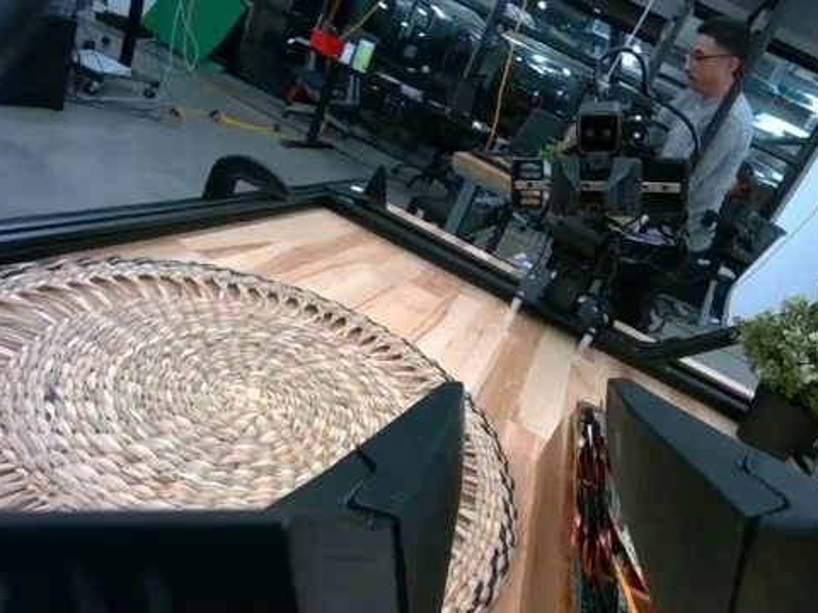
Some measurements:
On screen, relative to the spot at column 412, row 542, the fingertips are higher.
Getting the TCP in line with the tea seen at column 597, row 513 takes 0.050 m right and 0.155 m down.
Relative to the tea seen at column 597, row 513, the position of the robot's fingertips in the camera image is higher.
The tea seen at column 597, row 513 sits 0.307 m from the camera.
